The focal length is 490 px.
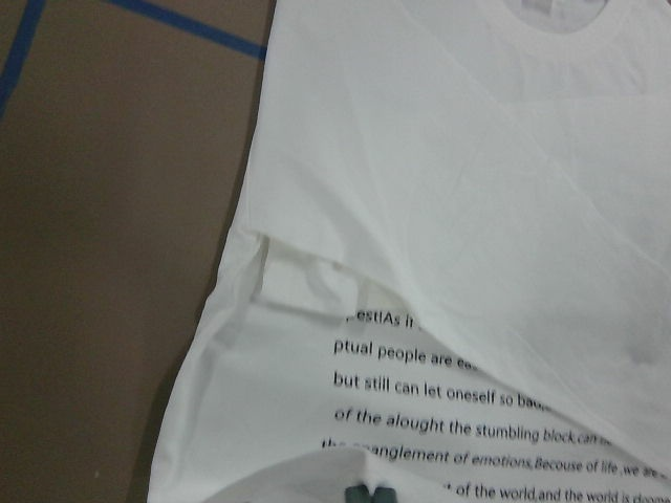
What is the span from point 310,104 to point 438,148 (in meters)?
0.102

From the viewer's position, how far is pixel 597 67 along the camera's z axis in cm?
43.3

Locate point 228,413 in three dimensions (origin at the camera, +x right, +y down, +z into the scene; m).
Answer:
(-0.068, 0.100, 0.308)

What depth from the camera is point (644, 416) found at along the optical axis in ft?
1.301

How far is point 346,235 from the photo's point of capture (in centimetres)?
34.2

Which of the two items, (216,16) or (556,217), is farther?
(556,217)

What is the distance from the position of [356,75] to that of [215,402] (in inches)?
9.83

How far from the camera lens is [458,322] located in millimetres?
357

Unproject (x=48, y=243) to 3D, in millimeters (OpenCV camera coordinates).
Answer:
(-173, -7, 294)

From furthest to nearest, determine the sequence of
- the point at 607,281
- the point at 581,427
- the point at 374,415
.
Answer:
the point at 607,281
the point at 581,427
the point at 374,415

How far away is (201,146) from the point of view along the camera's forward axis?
328mm

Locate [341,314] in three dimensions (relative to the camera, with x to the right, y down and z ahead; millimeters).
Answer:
(4, 41, 332)

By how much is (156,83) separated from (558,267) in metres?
0.327

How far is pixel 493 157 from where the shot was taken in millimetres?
385

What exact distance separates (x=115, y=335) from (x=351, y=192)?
0.593 ft

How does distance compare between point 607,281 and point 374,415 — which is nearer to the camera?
point 374,415

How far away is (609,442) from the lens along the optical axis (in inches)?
14.97

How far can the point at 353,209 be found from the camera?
347mm

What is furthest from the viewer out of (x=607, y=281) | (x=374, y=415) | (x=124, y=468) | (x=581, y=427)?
(x=607, y=281)

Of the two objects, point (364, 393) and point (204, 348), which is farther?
point (364, 393)

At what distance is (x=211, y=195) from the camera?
326mm

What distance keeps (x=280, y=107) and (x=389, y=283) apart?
146 mm

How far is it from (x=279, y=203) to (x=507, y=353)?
20.2 centimetres
